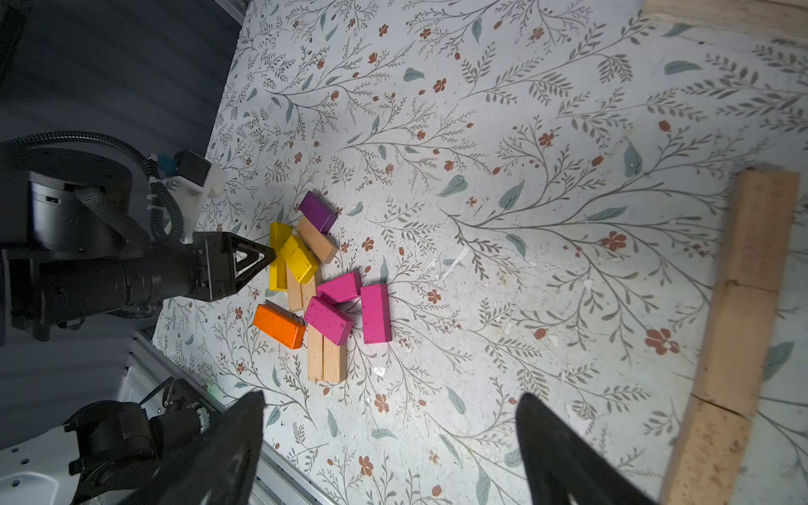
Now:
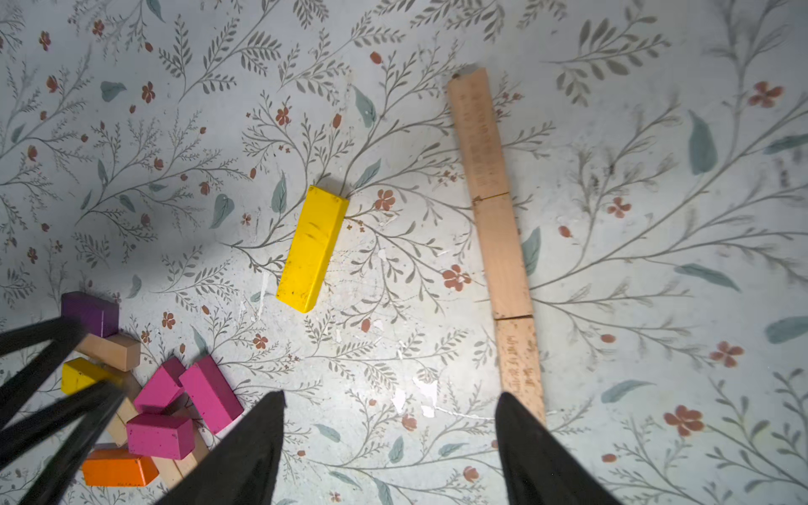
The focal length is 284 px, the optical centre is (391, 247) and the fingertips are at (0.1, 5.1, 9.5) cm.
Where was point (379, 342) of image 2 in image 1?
[546, 354]
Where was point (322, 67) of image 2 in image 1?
[604, 116]
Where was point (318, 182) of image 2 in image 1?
[553, 200]
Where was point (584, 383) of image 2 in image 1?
out of view
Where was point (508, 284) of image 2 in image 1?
[735, 375]
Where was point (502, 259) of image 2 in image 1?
[737, 348]
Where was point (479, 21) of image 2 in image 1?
[804, 132]
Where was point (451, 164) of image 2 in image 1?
[706, 241]
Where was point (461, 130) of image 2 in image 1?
[741, 216]
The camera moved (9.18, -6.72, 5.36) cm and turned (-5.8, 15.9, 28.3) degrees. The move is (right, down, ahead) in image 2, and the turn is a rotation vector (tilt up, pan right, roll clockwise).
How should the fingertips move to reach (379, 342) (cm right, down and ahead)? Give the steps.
In image 1: (546, 354)
Lens distortion: small
Corrected for the turn = (546, 354) rotated by (5.8, -15.9, -28.3) degrees = (476, 257)
Disparity in x = 476 - 379 = 97 px
Pixels from centre = 476 - 391 = 85 px
Depth = (focal length × move right - pixels from centre × move ahead) / disparity = (284 × 9.18 - 85 × 5.36) / 97 = (2607.12 - 455.6) / 97 = 2151.52 / 97 = 22.2 cm
Right of the camera ≈ -0.9 cm
Down from the camera ≈ 6.9 cm
From the fingertips = (right, down, depth) - fingertips = (-0.9, 6.9, 22.2) - (0.1, 5.1, 9.5) = (-1.0, 1.8, 12.7) cm
Is that point where the fingertips would close? no
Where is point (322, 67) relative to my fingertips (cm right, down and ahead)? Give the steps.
In image 1: (604, 116)
Lens distortion: small
Corrected for the turn = (604, 116) rotated by (5.8, -15.9, -28.3) degrees = (428, 35)
Disparity in x = 428 - 322 = 106 px
Pixels from centre = 428 - 391 = 37 px
Depth = (focal length × move right - pixels from centre × move ahead) / disparity = (284 × 9.18 - 37 × 5.36) / 106 = (2607.12 - 198.32) / 106 = 2408.8 / 106 = 22.7 cm
Right of the camera ≈ -5.5 cm
Down from the camera ≈ -13.4 cm
From the fingertips = (right, down, depth) - fingertips = (-5.5, -13.4, 22.7) - (0.1, 5.1, 9.5) = (-5.6, -18.5, 13.2) cm
Is that point where the fingertips would close? no
